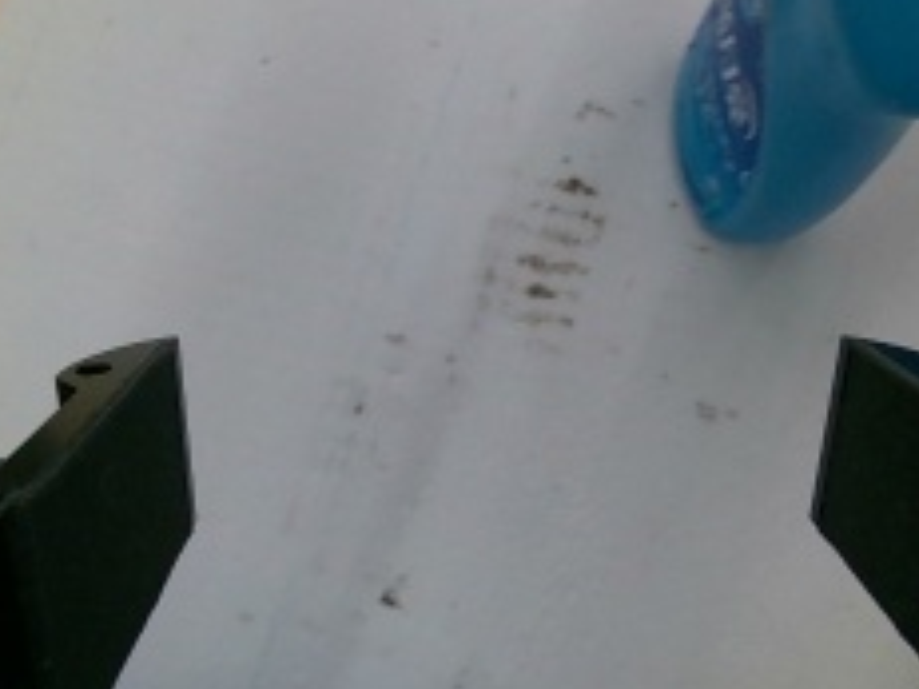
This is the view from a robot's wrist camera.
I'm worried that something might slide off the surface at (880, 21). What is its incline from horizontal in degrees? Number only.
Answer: 49
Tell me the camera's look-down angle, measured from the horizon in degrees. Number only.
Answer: 82
